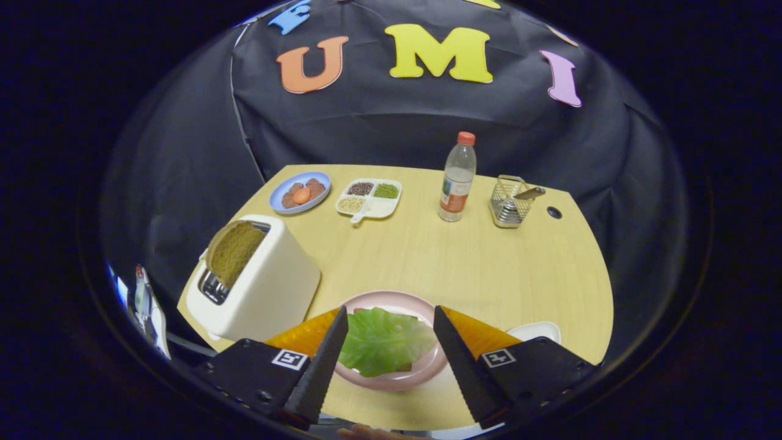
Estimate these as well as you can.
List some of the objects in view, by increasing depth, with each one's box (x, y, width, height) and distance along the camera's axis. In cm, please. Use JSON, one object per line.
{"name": "white toaster", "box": [186, 215, 135, 127], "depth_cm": 22.1}
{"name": "green lettuce leaf", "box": [338, 307, 98, 70], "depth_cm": 24.4}
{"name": "plastic bottle", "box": [438, 131, 39, 91], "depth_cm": 35.3}
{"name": "metal wire basket", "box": [489, 175, 45, 53], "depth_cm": 40.4}
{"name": "white divided dish", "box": [335, 178, 67, 46], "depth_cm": 49.4}
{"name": "blue plate", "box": [269, 171, 62, 44], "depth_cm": 54.1}

